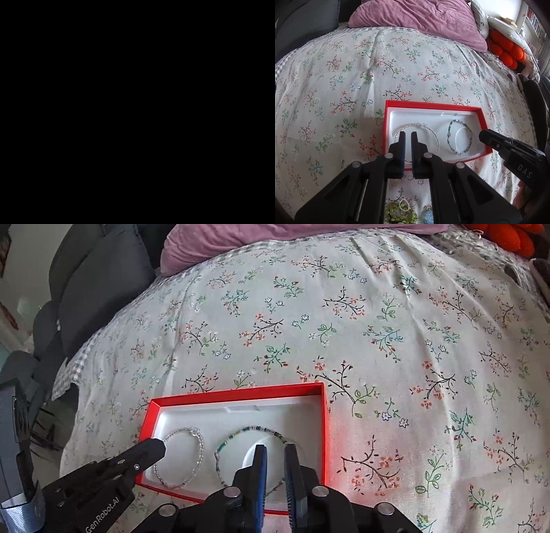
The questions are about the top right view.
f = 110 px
more distant: the spot at pixel 439,70 or the red box near 430,104 = spot at pixel 439,70
viewer distance to the pink pillow near 421,19 (mm) = 367
depth at the spot at pixel 486,76 (mm) = 300
the spot at pixel 480,146 or the spot at pixel 331,161 nearer camera = spot at pixel 331,161
deeper of the spot at pixel 394,71 and the spot at pixel 453,145 = spot at pixel 394,71
the spot at pixel 410,118 depth (mm) = 157
